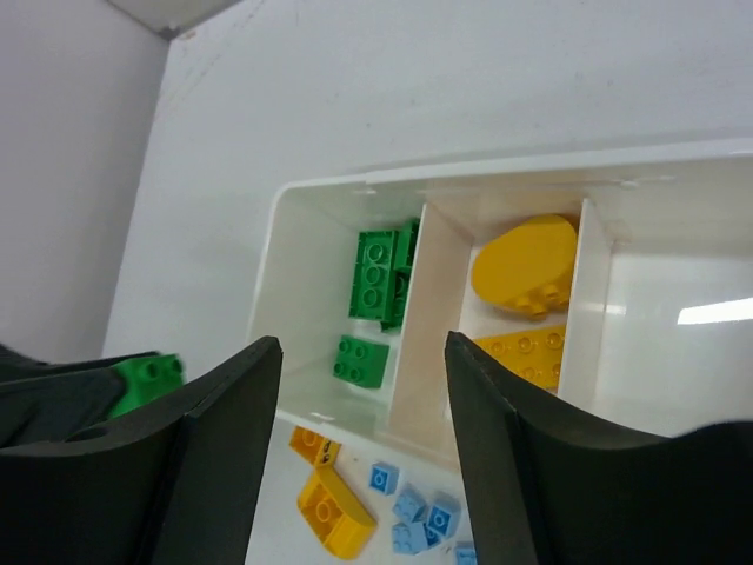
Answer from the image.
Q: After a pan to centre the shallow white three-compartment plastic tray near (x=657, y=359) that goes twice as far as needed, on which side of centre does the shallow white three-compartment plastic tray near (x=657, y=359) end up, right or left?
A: left
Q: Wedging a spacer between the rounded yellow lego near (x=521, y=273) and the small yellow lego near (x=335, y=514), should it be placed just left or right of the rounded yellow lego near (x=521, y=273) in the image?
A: left
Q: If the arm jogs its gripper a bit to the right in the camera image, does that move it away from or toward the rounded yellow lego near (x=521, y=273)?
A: toward
